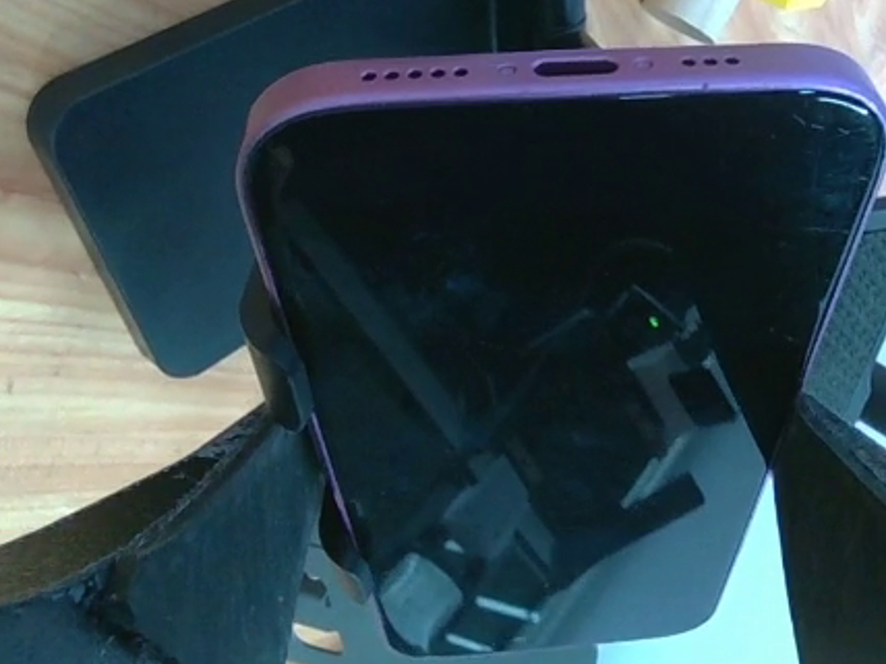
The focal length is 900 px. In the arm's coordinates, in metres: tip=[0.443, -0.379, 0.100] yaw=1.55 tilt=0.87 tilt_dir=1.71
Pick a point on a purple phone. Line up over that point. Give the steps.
Purple phone: pixel (557, 226)
Going straight down, the gripper lands at: (550, 410)
Gap right in the image ~ -0.010 m
Gap up in the image ~ 0.050 m
Image right, in the arm's axes = (cos(yaw), sin(yaw)) = (cos(1.55), sin(1.55)) = (0.021, 1.000)
Image up, in the arm's axes = (-sin(yaw), cos(yaw)) = (-1.000, 0.021)
Move = gap right * image right + gap up * image up = -0.010 * (0.021, 1.000) + 0.050 * (-1.000, 0.021) = (-0.050, -0.009) m
New position = tip + move = (0.443, -0.379) + (-0.050, -0.009) = (0.393, -0.388) m
Distance to move = sqrt((-0.050)**2 + (-0.009)**2) = 0.051 m
Lined up to begin with (within 0.02 m)? 0.051 >= 0.02, so no
